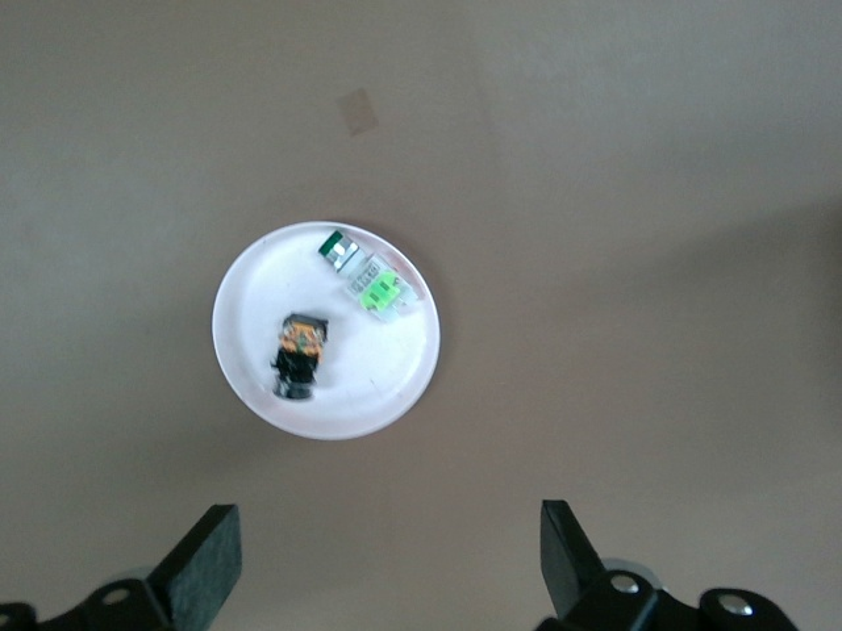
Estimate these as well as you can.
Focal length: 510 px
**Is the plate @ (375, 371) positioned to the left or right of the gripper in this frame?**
left

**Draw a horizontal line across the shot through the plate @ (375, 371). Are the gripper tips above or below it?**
below

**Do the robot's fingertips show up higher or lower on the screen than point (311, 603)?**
higher

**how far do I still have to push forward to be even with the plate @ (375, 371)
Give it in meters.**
0.279

